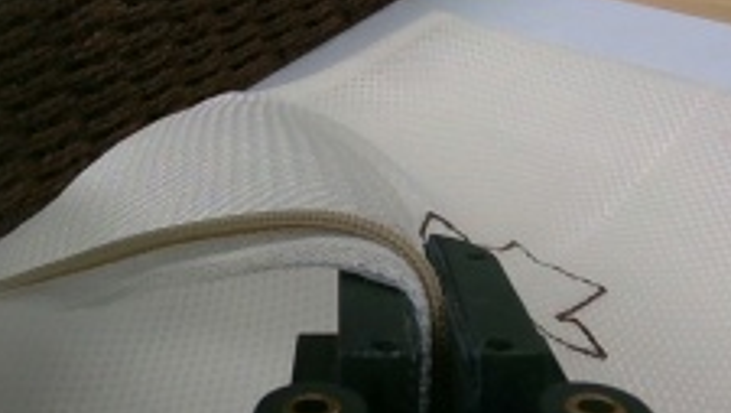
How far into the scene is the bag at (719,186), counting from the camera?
10.4 in
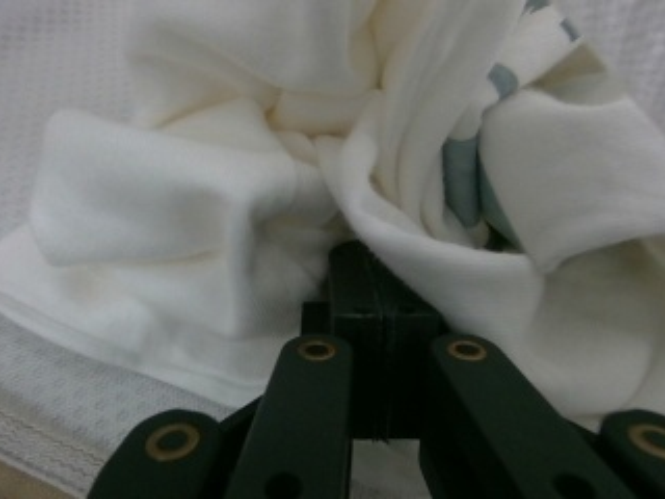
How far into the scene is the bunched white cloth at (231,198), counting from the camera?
3.2 in
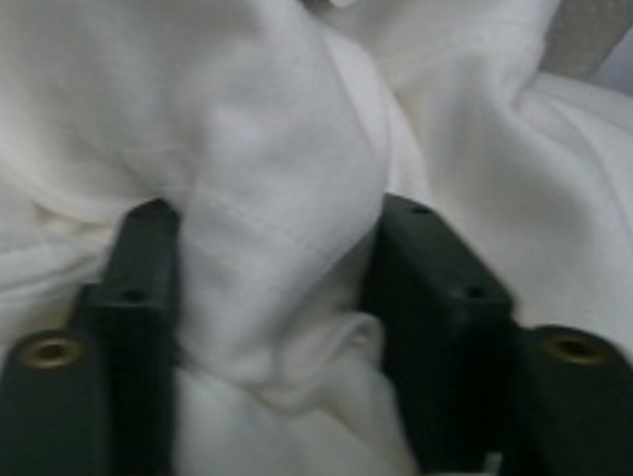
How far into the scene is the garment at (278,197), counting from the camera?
3.4 in
